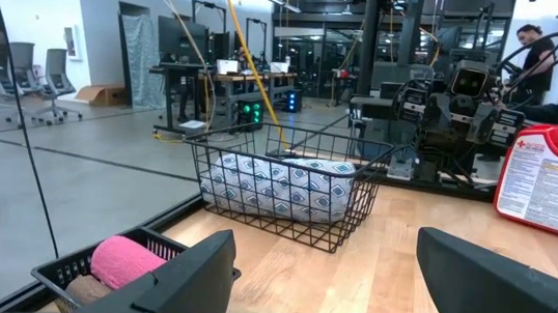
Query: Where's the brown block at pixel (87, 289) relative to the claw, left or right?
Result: left
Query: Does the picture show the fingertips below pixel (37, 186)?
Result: yes
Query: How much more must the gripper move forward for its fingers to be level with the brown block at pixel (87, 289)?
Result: 140 mm
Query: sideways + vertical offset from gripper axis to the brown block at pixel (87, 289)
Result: left 190 mm, then down 130 mm
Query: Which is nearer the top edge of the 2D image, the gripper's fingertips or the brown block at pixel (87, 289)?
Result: the gripper's fingertips
